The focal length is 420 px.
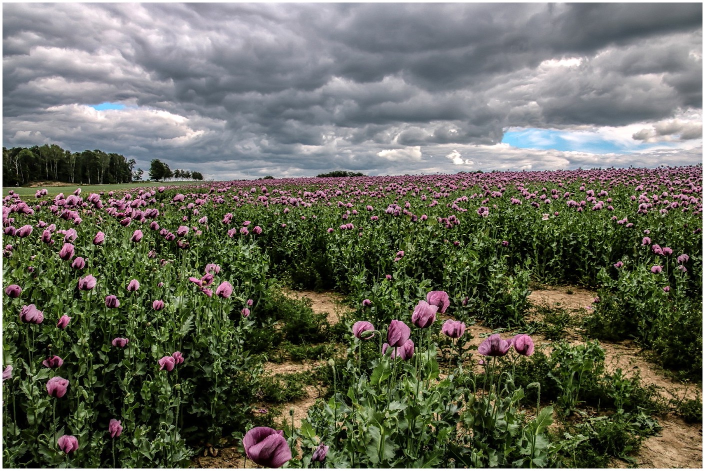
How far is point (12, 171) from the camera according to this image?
2483 inches

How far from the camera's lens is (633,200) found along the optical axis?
35.4 feet

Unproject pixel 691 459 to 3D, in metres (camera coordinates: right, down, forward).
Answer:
(2.42, 1.60, 3.00)

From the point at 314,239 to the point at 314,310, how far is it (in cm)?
241

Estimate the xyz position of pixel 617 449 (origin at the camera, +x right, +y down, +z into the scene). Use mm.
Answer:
(1934, 1564, 3064)

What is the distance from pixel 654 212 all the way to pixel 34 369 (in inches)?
406

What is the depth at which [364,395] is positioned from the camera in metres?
2.21

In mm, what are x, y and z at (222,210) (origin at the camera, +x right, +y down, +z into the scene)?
(-3063, -590, 9922)

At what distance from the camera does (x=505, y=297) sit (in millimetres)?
5387

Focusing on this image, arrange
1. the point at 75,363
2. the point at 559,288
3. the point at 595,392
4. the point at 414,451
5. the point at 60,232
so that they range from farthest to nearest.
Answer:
1. the point at 559,288
2. the point at 60,232
3. the point at 595,392
4. the point at 75,363
5. the point at 414,451

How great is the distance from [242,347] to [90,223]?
139 inches

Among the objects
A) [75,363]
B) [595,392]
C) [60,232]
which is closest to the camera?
[75,363]

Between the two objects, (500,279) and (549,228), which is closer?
(500,279)

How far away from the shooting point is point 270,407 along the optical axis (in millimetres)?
3645

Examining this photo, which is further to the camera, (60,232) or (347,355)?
(60,232)

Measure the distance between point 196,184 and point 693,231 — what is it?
27.4m

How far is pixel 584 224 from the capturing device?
24.8 ft

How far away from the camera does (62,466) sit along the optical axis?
7.82ft

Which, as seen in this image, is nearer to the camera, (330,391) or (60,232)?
(330,391)

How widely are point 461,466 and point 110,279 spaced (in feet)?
12.3

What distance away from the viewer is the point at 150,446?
2568 mm

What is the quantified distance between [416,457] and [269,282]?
3949 mm

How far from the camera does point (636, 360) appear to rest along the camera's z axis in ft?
14.4
